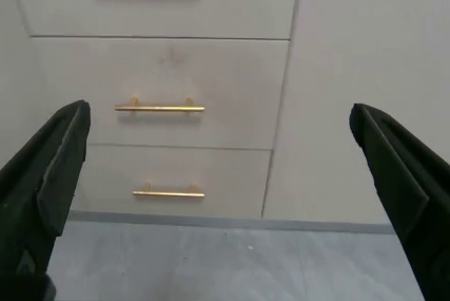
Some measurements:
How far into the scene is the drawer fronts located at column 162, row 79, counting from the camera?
20.2 in
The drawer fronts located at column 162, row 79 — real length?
13.7 in
